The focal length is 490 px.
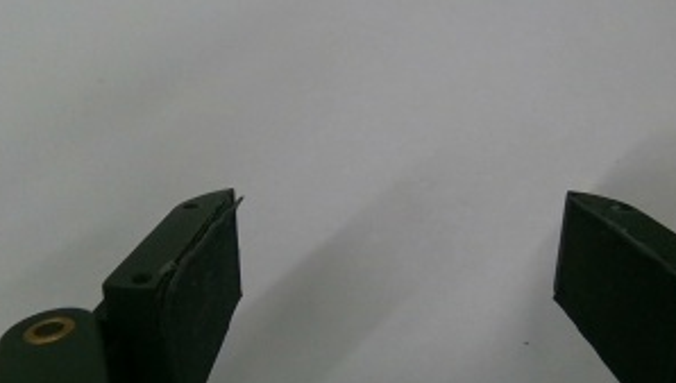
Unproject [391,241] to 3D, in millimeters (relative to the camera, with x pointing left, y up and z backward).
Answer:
(-16, -15, -145)

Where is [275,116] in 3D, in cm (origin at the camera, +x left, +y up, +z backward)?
(2.0, 2.4, -15.8)

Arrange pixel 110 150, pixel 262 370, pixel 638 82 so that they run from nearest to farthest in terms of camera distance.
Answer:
pixel 262 370 < pixel 110 150 < pixel 638 82

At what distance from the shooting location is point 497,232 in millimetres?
149

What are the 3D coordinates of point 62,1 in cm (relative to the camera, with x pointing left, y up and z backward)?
(9.3, 6.4, -16.8)

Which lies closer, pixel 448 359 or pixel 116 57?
pixel 448 359

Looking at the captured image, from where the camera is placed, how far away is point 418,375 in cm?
13.1

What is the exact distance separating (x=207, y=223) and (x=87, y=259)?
0.068m

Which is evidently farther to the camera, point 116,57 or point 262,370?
point 116,57

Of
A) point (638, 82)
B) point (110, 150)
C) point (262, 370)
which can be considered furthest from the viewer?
point (638, 82)

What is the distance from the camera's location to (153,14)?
16.9 centimetres

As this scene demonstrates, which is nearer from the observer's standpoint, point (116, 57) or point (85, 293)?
point (85, 293)

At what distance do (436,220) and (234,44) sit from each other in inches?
3.52

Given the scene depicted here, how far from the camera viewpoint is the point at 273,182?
14.9cm

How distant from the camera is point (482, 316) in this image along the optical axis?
139 mm

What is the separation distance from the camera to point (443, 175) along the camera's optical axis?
0.509 feet

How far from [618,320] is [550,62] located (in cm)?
12.2

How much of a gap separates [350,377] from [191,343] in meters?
0.064

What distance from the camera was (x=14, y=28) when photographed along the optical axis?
162 millimetres

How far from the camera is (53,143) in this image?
0.148 m

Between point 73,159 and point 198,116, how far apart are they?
0.125 feet

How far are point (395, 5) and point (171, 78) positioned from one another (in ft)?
0.275

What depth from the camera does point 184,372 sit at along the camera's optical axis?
74 millimetres
